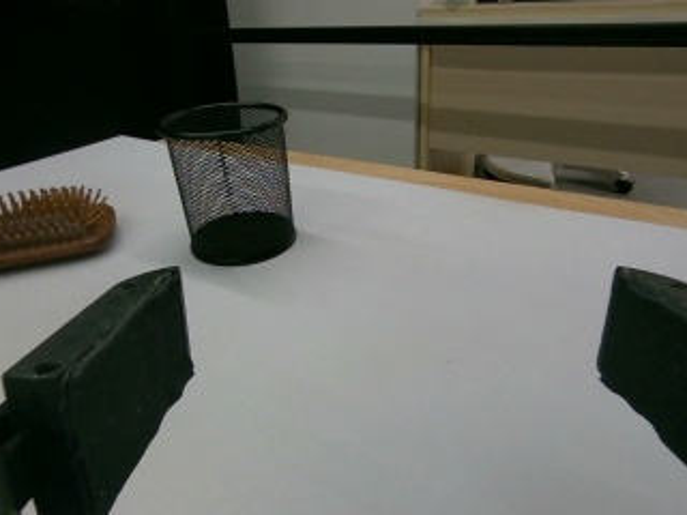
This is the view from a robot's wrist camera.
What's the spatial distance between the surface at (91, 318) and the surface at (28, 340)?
Measured in 3D, the distance from the surface at (91, 318) to the surface at (28, 340) is 251 mm.
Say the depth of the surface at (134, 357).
From the viewpoint of this photo, the surface at (134, 357) is 74 mm away.
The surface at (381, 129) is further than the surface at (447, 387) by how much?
The surface at (381, 129) sits deeper in the scene than the surface at (447, 387), by 1365 mm.
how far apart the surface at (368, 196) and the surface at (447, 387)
In the real scene, the surface at (368, 196) and the surface at (447, 387) are separated by 252 mm, point to point.
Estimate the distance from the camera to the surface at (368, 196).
The z-distance from the camera to the surface at (368, 196) is 444 mm.
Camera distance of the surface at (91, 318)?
Looking through the camera, the surface at (91, 318) is about 73 mm away.
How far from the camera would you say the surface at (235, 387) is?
The distance between the lens and the surface at (235, 387) is 233 mm.
